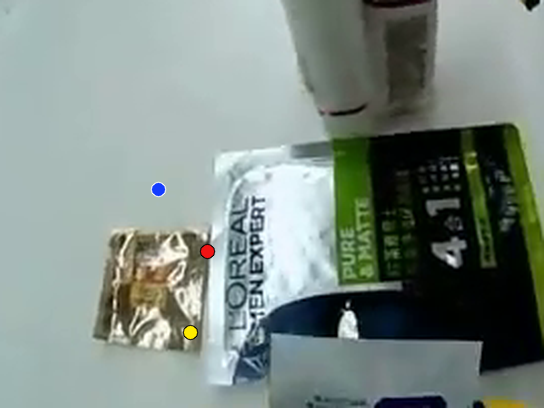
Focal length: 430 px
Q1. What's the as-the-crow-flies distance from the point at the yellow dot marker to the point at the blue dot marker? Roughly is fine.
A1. 84 mm.

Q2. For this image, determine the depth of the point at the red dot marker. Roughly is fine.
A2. 213 mm.

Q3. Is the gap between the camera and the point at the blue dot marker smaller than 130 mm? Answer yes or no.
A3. No.

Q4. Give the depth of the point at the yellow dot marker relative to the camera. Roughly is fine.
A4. 199 mm.

